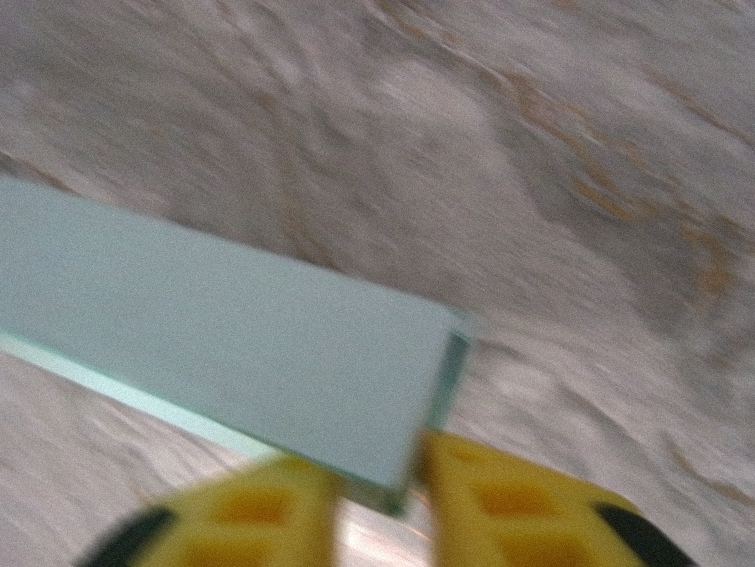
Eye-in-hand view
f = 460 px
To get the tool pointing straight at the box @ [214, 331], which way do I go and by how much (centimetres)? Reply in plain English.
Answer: Lining the jaws up with the box @ [214, 331] requires a translation of 3.5 centimetres left and 2.3 centimetres up.
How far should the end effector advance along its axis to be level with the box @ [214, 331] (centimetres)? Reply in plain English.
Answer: The axial distance from the jaws to the box @ [214, 331] is 1.2 centimetres.
